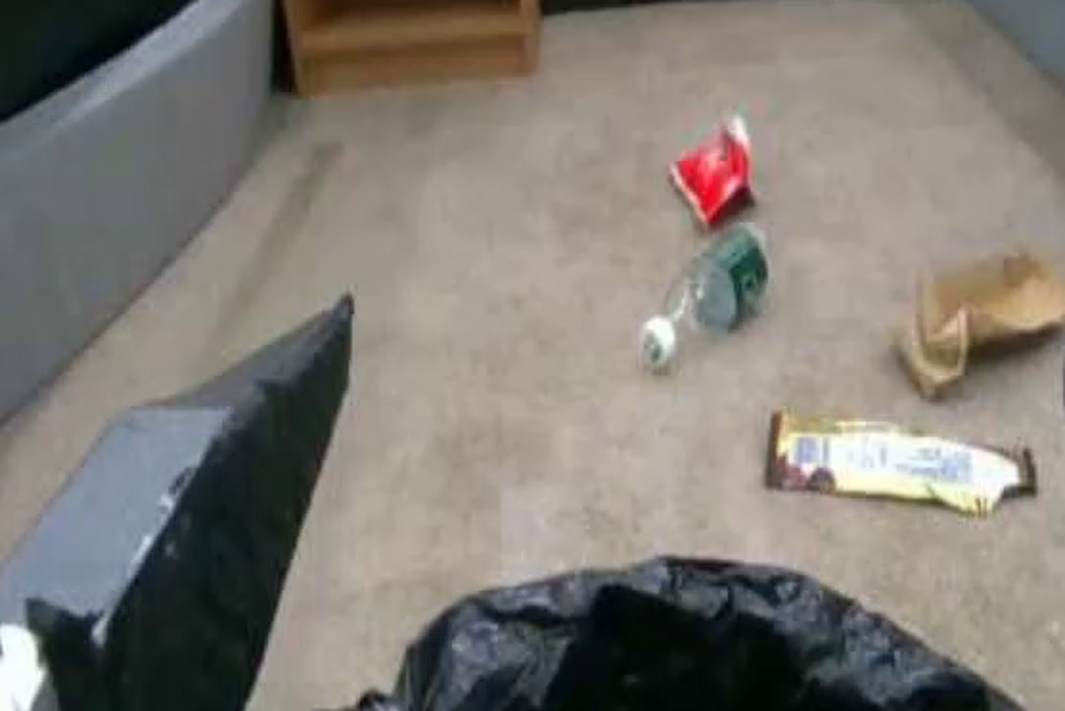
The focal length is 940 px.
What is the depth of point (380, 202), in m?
1.220
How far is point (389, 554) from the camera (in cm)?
72.4
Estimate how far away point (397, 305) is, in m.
1.016
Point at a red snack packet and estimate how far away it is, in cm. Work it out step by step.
Position in the image: (715, 175)
Opposite edges: (684, 196), (749, 152)
Span in pixels = √((749 - 684)² + (196 - 152)²) = 78 px
Actual span ≈ 9.4 cm
Depth = focal length × actual span / span in pixels = 940 × 9.4 / 78 = 113.3 cm
